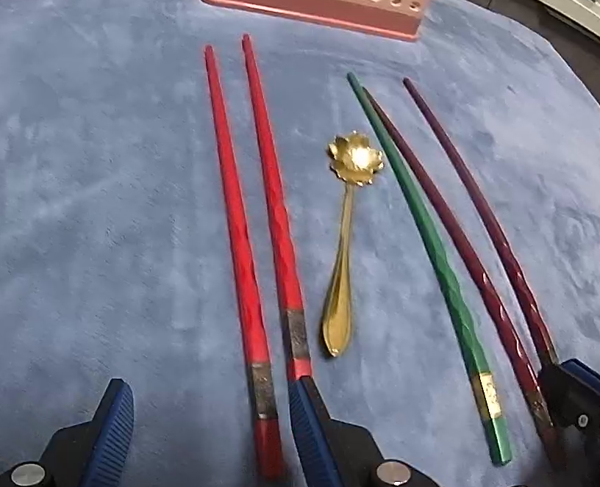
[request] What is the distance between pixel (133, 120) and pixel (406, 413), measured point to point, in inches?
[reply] 7.3 inches
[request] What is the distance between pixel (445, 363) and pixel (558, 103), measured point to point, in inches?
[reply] 14.1 inches
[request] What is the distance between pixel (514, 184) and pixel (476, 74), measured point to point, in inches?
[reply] 5.5 inches
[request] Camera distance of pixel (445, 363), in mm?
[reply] 181 millimetres
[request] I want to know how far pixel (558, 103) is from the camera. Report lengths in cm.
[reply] 39.8 centimetres
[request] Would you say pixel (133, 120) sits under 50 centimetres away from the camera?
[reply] Yes
